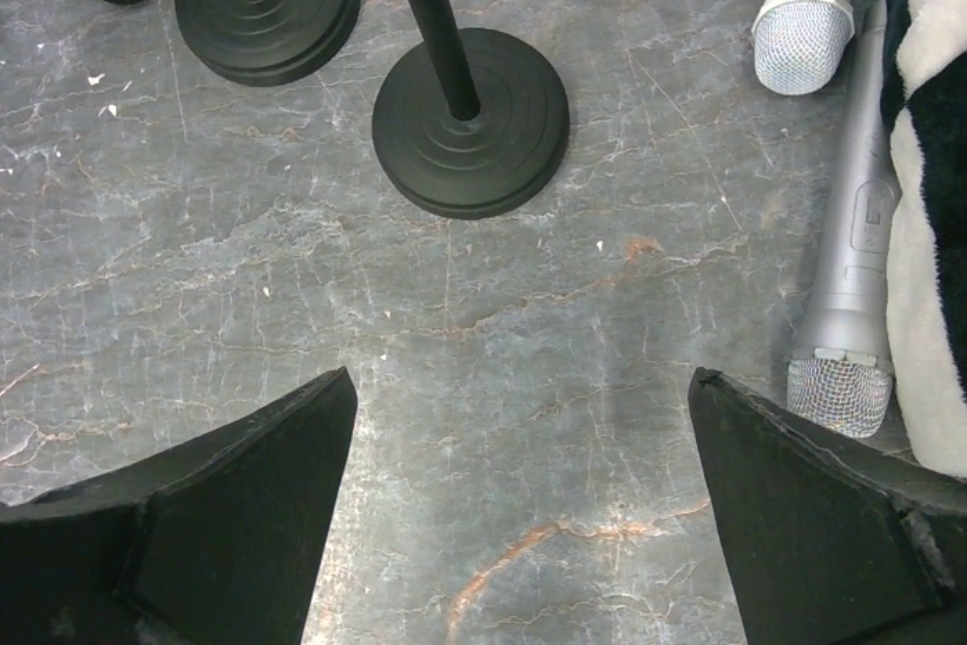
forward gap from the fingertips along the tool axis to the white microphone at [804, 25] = 0.220 m
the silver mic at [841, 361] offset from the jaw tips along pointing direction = 0.072 m
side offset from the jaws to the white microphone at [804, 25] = Right by 0.141 m
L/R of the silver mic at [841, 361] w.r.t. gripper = Right
